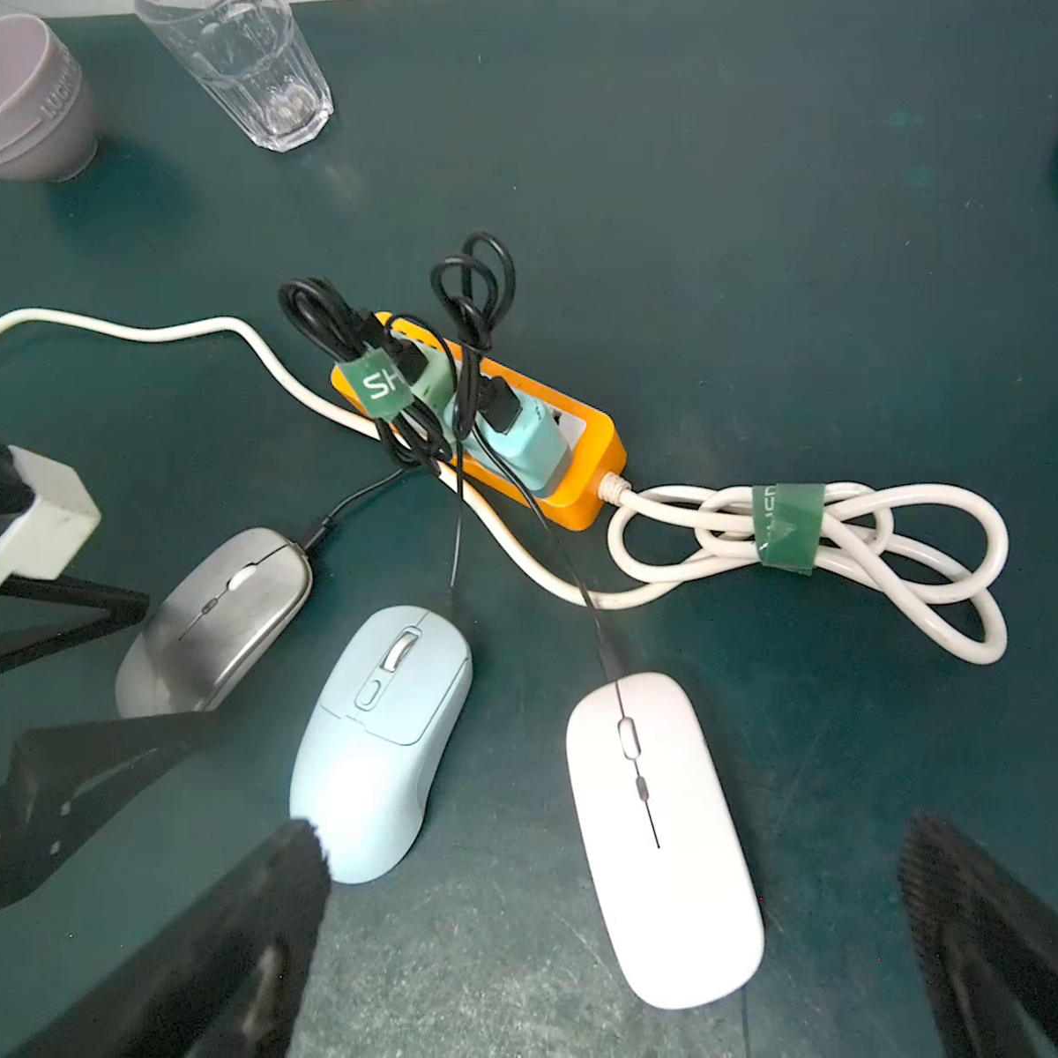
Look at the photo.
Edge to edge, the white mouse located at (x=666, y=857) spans 5.8 centimeters.
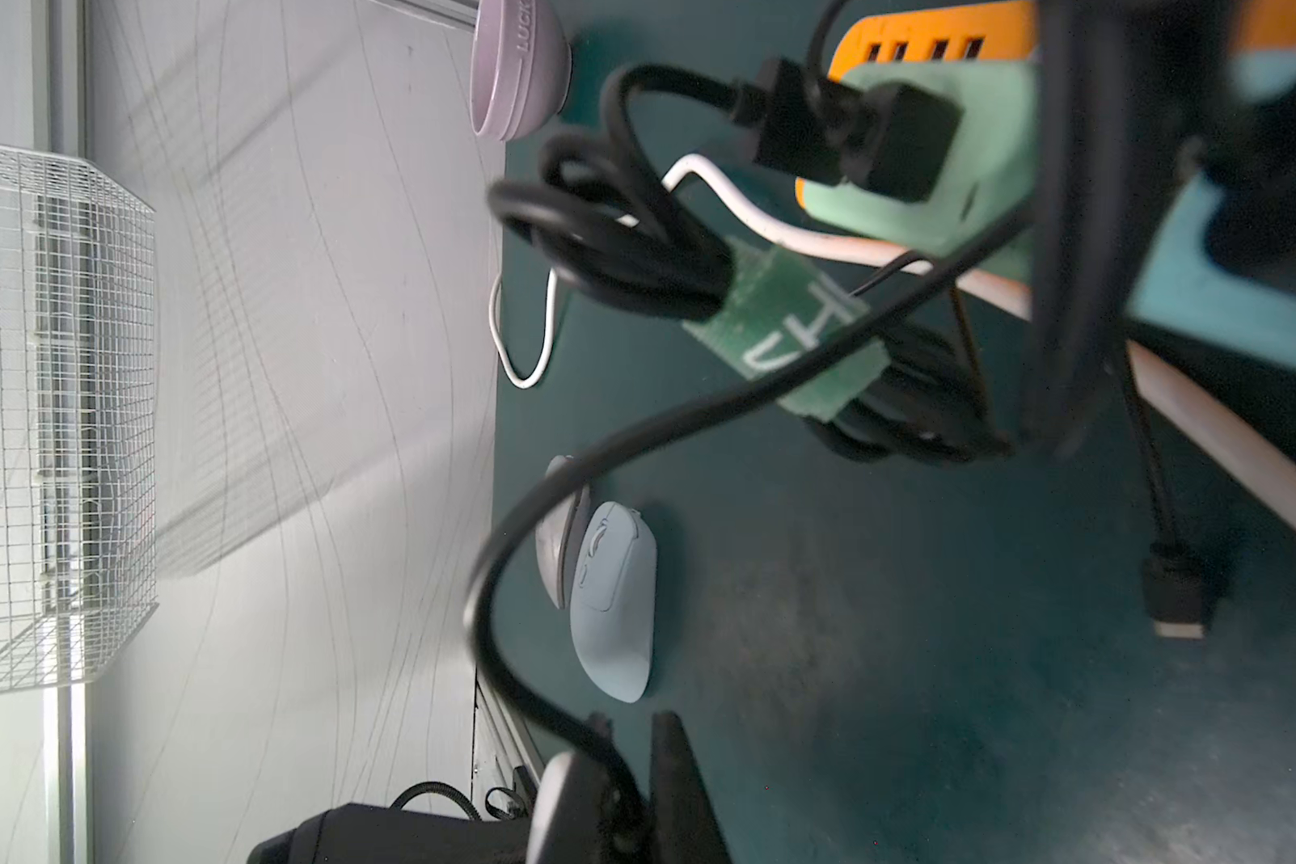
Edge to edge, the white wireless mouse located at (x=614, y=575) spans 4.7 centimeters.
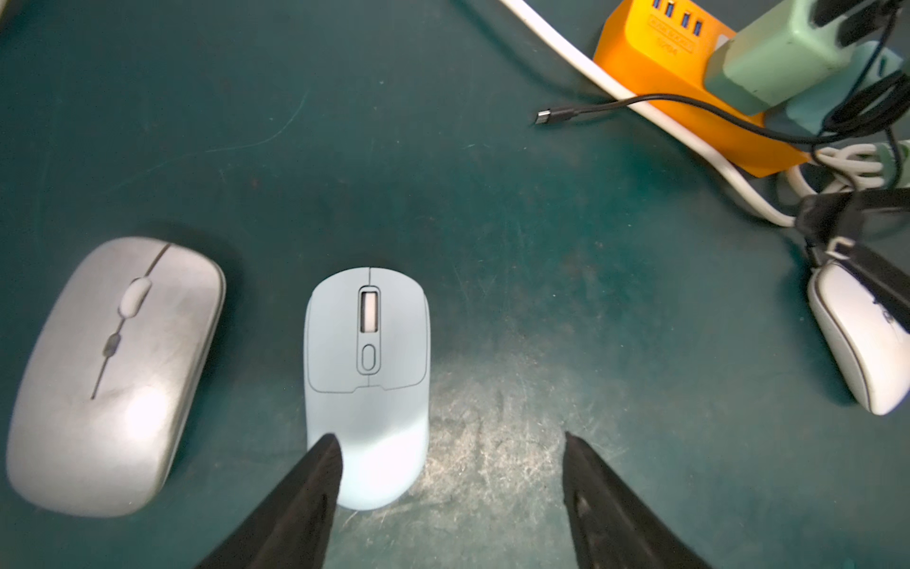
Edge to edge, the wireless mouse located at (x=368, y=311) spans 5.4 centimeters.
